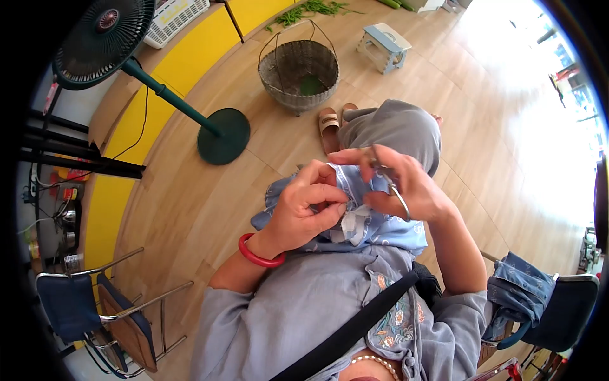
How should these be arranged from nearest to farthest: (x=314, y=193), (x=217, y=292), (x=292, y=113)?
(x=314, y=193), (x=217, y=292), (x=292, y=113)

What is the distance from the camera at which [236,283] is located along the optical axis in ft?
0.940

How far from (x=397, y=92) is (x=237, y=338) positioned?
1.150 metres

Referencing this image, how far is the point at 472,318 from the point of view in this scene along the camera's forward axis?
0.573 ft

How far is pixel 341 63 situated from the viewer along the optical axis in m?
0.882

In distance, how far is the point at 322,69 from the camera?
81.2 centimetres

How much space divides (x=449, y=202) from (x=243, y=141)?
89.7 centimetres

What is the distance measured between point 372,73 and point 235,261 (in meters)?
1.111

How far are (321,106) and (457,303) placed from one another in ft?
3.091

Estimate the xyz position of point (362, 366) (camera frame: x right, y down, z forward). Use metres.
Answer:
(0.052, 0.176, 0.148)

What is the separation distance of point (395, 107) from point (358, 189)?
219mm

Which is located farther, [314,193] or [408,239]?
[408,239]

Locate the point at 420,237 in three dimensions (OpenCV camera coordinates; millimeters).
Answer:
(235, 76, 375)

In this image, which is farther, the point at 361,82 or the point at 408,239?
the point at 361,82

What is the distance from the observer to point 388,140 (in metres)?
0.287

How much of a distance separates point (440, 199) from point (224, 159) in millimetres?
914

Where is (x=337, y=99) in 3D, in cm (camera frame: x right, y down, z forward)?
(12.0, -52.0, 86.9)

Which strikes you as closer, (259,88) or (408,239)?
(408,239)

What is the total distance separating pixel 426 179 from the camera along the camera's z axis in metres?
0.180

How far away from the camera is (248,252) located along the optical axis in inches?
10.04

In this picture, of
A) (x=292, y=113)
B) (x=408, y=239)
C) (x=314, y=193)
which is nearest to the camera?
(x=314, y=193)

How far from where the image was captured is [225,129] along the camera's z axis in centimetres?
82.1

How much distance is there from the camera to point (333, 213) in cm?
22.0
